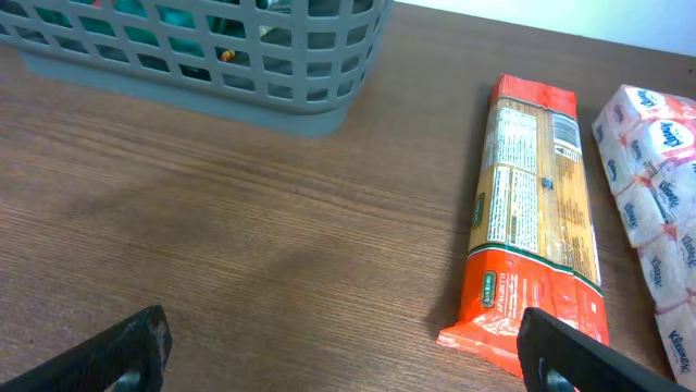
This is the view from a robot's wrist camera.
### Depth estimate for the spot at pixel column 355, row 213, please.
27.0 cm.

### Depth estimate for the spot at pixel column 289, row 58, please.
24.1 cm.

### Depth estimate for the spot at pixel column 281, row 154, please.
30.5 cm.

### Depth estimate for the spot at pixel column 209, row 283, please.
22.4 cm.

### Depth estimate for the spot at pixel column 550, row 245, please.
22.9 cm.

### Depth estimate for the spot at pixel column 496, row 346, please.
19.6 cm.

